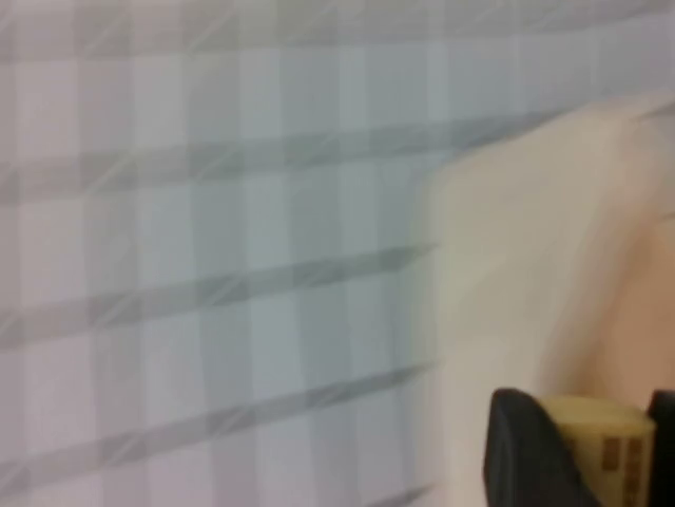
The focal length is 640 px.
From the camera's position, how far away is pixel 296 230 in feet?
0.951

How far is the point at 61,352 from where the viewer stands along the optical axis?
257 mm

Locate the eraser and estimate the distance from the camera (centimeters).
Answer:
[601, 444], 10.8 centimeters

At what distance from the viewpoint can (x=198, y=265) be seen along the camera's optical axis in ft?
0.906

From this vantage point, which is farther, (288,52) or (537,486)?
(288,52)

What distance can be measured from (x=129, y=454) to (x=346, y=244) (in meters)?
0.128

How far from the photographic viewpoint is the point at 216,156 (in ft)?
0.926

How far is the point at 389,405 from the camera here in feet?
0.961

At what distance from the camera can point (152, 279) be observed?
0.270 m

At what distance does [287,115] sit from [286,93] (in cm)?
1.0

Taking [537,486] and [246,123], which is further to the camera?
[246,123]

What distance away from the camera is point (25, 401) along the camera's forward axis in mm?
250

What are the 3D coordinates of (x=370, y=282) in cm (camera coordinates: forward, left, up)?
(29.7, -1.6, -0.7)

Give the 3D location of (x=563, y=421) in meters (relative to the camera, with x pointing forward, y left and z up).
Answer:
(0.108, -0.038, -0.026)

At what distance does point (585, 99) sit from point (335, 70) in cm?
13.8

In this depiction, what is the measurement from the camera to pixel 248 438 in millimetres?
272

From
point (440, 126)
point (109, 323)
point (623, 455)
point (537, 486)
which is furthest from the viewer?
point (440, 126)

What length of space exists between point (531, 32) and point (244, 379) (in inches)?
8.94
